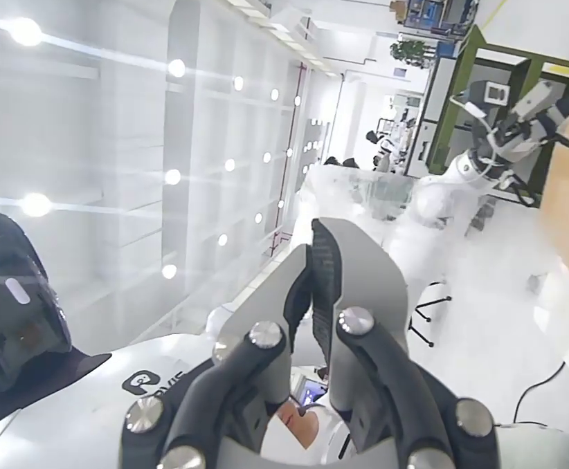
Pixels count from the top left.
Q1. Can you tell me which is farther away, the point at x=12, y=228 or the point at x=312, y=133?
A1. Comparing the point at x=12, y=228 with the point at x=312, y=133, the object at greater depth is the point at x=312, y=133.

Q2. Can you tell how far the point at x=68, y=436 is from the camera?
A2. The depth of the point at x=68, y=436 is 0.30 m.

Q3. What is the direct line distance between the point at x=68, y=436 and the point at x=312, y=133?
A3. distance from the point at x=68, y=436 to the point at x=312, y=133 is roughly 7.32 m

